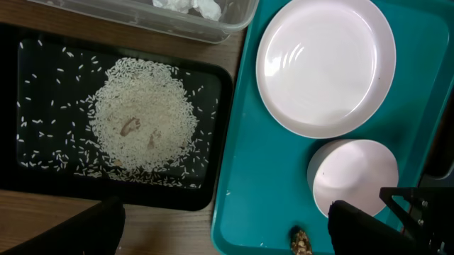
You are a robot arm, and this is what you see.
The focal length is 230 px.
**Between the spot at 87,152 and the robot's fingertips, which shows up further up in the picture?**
the spot at 87,152

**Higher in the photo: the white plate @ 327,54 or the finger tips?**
the white plate @ 327,54

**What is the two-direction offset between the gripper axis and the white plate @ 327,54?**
right: 13.3 cm; up: 2.6 cm

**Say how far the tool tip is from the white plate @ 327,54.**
28.2 cm

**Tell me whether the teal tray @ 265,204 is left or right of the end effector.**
right

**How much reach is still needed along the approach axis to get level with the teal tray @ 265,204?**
19.1 cm

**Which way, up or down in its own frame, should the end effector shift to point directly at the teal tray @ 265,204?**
down

